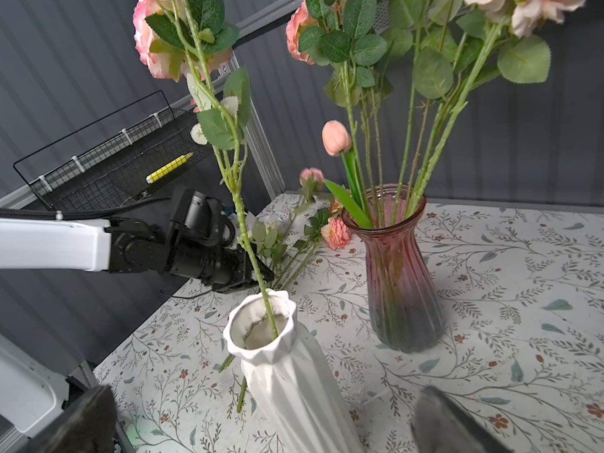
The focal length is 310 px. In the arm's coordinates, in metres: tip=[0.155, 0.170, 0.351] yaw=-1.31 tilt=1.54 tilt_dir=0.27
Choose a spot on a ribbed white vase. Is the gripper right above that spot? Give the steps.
Ribbed white vase: pixel (293, 388)
Where the gripper would land: below the picture
Offset right in the picture ~ -0.033 m
Offset up in the picture ~ 0.113 m
Picture right, in the arm's axes = (cos(yaw), sin(yaw)) = (cos(-1.31), sin(-1.31)) = (0.258, -0.966)
Picture up, in the arm's axes = (-sin(yaw), cos(yaw)) = (0.966, 0.258)
Move = offset right * picture right + offset up * picture up = -0.033 * (0.258, -0.966) + 0.113 * (0.966, 0.258) = (0.101, 0.061) m
New position = tip + move = (0.155, 0.170) + (0.101, 0.061) = (0.256, 0.231) m
Length of the move = sqrt(0.101**2 + 0.061**2) = 0.118 m
Lined up (within 0.02 m)? 0.118 >= 0.02, so no
